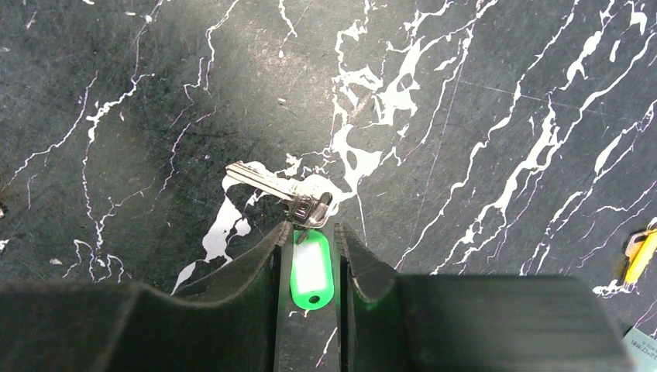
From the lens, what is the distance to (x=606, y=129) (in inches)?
8.19

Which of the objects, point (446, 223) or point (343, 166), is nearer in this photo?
point (343, 166)

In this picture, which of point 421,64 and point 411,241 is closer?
point 421,64

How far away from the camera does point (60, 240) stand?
0.430 ft

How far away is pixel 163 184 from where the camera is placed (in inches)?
5.37

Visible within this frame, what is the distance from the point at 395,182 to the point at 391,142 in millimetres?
21

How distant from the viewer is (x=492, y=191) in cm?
19.5

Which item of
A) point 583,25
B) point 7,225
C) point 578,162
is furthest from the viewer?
point 578,162

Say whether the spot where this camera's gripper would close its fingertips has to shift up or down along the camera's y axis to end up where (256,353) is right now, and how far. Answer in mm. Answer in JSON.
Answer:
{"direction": "down", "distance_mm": 17}

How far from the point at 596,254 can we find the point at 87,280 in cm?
32.1

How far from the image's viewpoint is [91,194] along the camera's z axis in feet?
0.423

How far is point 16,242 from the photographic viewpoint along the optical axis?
0.415 feet

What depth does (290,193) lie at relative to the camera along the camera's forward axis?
0.509 ft

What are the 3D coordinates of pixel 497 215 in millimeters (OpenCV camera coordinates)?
(102, 15, 202)

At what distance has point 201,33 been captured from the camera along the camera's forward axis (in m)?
0.123

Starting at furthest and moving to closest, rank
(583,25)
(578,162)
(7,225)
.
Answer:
1. (578,162)
2. (583,25)
3. (7,225)

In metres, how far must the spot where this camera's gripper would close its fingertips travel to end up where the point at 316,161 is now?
0.031

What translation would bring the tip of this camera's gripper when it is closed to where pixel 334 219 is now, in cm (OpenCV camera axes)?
(1.0, -0.3, 1.8)

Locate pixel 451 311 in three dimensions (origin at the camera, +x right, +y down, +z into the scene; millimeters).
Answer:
(12, 12, 32)

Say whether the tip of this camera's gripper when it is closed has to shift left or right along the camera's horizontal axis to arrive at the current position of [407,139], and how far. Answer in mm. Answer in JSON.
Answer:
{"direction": "right", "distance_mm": 47}

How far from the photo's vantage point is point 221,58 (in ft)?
0.419

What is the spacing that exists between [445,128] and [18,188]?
182mm

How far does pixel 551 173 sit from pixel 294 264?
166 millimetres

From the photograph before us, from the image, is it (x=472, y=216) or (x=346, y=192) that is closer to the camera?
(x=346, y=192)

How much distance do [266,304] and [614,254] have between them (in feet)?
0.970

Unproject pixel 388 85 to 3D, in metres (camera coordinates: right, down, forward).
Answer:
(0.027, -0.047, 0.153)

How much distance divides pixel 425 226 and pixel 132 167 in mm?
146
